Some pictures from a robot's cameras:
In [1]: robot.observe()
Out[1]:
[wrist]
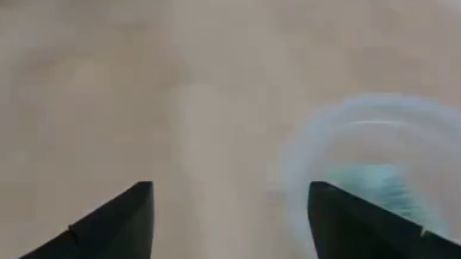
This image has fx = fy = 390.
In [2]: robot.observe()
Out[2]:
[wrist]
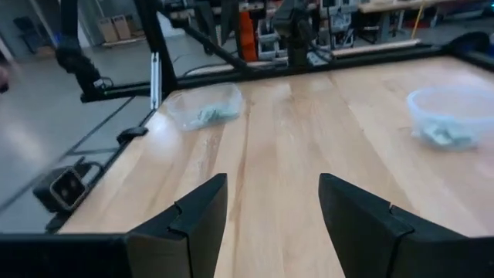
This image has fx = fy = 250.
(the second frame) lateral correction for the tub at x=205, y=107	Left
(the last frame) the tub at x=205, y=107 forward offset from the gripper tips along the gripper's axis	38.3 cm
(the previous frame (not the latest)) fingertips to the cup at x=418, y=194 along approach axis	9.0 cm
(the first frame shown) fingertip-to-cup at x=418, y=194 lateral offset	11.4 cm to the right
